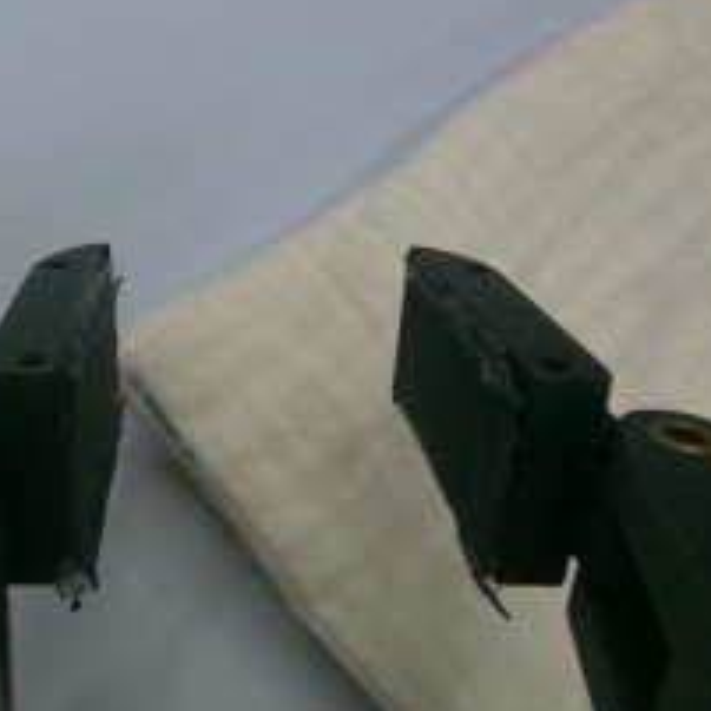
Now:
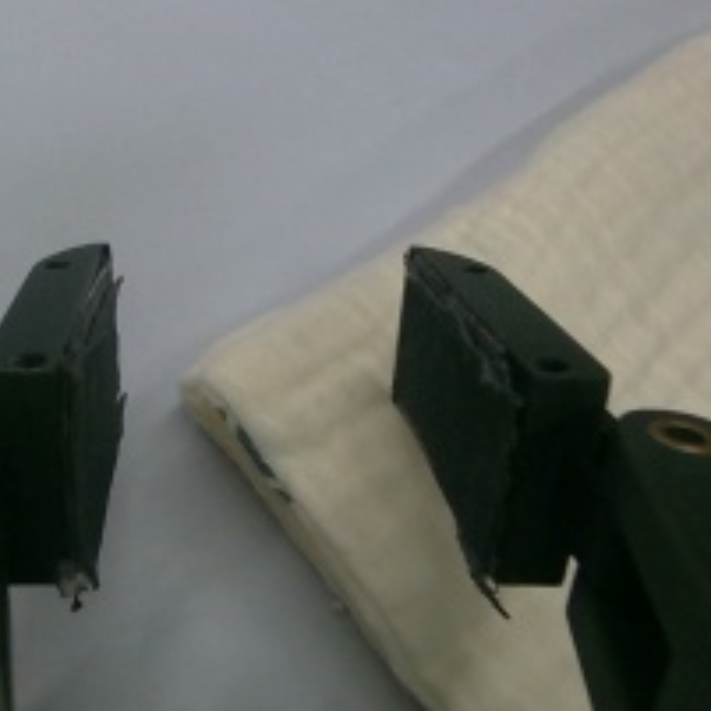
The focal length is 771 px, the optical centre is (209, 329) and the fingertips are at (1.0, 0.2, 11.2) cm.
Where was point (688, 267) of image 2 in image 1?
[574, 235]
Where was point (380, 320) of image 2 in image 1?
[282, 294]
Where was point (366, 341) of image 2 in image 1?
[267, 312]
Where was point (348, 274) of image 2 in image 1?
[259, 254]
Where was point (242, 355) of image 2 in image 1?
[158, 333]
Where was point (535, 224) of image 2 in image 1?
[428, 200]
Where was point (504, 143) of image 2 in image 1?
[412, 128]
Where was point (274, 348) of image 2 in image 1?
[181, 324]
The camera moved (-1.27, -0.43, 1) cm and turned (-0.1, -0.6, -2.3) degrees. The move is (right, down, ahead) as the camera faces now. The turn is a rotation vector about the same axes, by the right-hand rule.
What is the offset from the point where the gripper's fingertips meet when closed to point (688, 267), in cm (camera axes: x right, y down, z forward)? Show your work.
Same point in image 1: (574, 235)
Lens distortion: small
Without the rotation = (574, 235) rotated by (0.1, 0.6, 2.3) degrees = (588, 248)
Parallax in x = 588 - 688 = -100 px
Pixels from centre = 588 - 209 = 379 px
Depth = (focal length * move right - pixels from centre * move ahead) / parallax = (771 * (-1.27) - 379 * 1) / (-100) = (-979.17 - 379) / (-100) = -1358.17 / (-100) = 13.6 cm
Right of the camera = (x - centre x) * depth / focal length = (688 - 209) * 13.6 / 771 = 8.4 cm
Down from the camera = (y - centre y) * depth / focal length = (267 - 329) * 13.6 / 771 = -1.1 cm
Offset = (right, down, depth) - fingertips = (8.4, -1.1, 13.6) - (1.0, 0.2, 11.2) = (7.4, -1.3, 2.4) cm
Between the fingers? no
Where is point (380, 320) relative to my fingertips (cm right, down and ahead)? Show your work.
Same point in image 1: (282, 294)
Lens distortion: small
Without the rotation = (282, 294) rotated by (0.1, 0.6, 2.3) degrees = (292, 296)
Parallax in x = 292 - 380 = -88 px
Pixels from centre = 292 - 209 = 83 px
Depth = (focal length * move right - pixels from centre * move ahead) / parallax = (771 * (-1.27) - 83 * 1) / (-88) = (-979.17 - 83) / (-88) = -1062.17 / (-88) = 12.1 cm
Right of the camera = (x - centre x) * depth / focal length = (380 - 209) * 12.1 / 771 = 2.7 cm
Down from the camera = (y - centre y) * depth / focal length = (320 - 329) * 12.1 / 771 = -0.1 cm
Offset = (right, down, depth) - fingertips = (2.7, -0.1, 12.1) - (1.0, 0.2, 11.2) = (1.7, -0.3, 0.9) cm
Between the fingers? maybe
